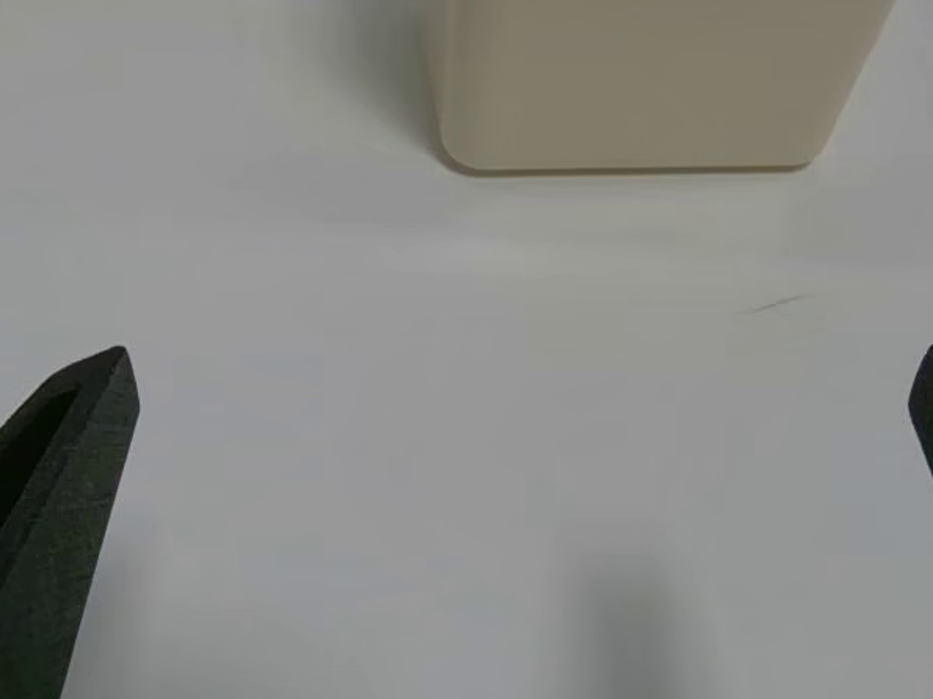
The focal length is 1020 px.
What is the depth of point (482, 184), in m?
0.276
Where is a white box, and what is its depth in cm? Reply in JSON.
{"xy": [678, 10], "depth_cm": 23.8}
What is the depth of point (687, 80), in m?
0.255
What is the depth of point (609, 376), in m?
0.237
